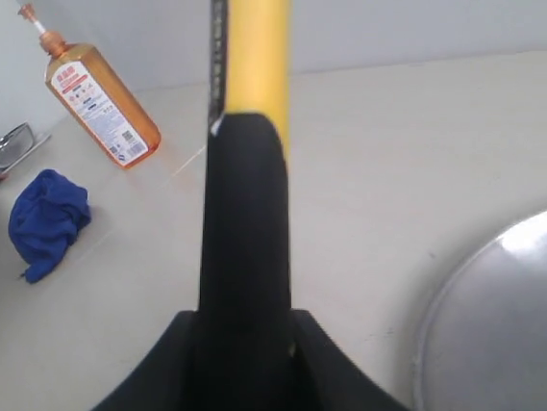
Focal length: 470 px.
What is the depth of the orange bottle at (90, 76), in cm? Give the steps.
Physical size ~ 9.9 cm
Opposite edges: (61, 101), (107, 63)
Size in pixels = sqrt((107 - 61)**2 + (101 - 63)**2) = 60 px
Distance from the camera = focal length * physical size / size in pixels = 470 * 9.9 / 60 = 77.5 cm
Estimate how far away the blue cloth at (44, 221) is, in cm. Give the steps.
Physical size ~ 13.8 cm
Opposite edges: (20, 254), (73, 184)
Size in pixels = sqrt((73 - 20)**2 + (254 - 184)**2) = 88 px
Distance from the camera = focal length * physical size / size in pixels = 470 * 13.8 / 88 = 73.7 cm
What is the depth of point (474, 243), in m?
0.299
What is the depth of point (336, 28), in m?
0.596
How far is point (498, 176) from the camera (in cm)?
33.2
